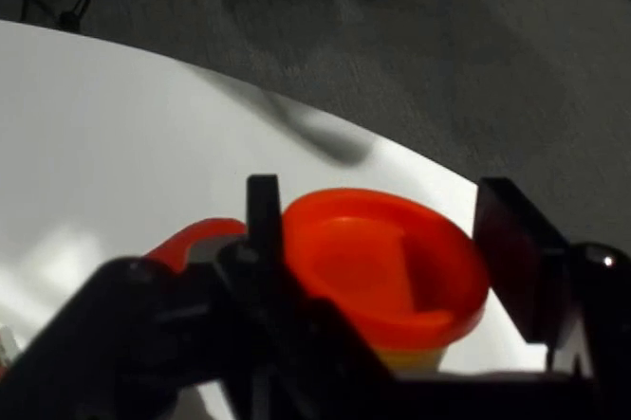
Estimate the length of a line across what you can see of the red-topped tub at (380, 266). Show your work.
Actual size ≈ 4.9 cm
Opposite edges: (311, 193), (465, 335)
Size in pixels = √((465 - 311)² + (335 - 193)²) = 209 px
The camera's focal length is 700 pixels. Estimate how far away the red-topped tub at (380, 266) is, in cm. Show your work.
Depth = focal length × actual size / size in pixels = 700 × 4.9 / 209 = 16.4 cm
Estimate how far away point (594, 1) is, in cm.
192.3
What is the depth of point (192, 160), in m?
0.30
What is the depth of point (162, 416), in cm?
11.9
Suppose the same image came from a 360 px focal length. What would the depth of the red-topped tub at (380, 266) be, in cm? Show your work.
Depth = focal length × actual size / size in pixels = 360 × 4.9 / 209 = 8.4 cm
